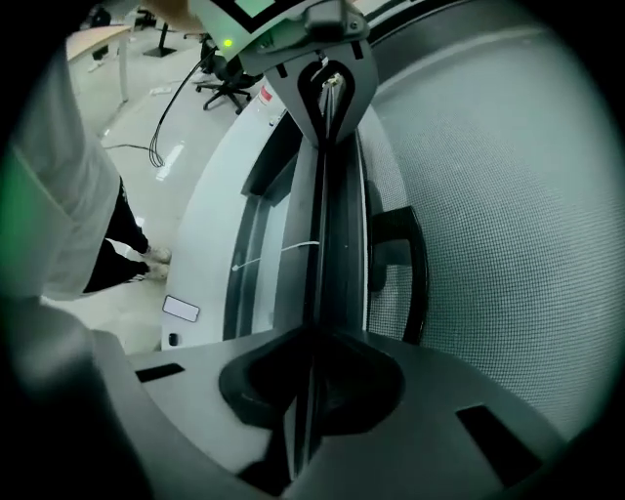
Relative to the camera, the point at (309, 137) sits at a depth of 14.5 centimeters.
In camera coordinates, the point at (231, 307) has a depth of 64.6 centimeters.
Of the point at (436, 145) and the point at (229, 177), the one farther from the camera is the point at (229, 177).
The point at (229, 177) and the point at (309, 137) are 82.0 centimeters apart.
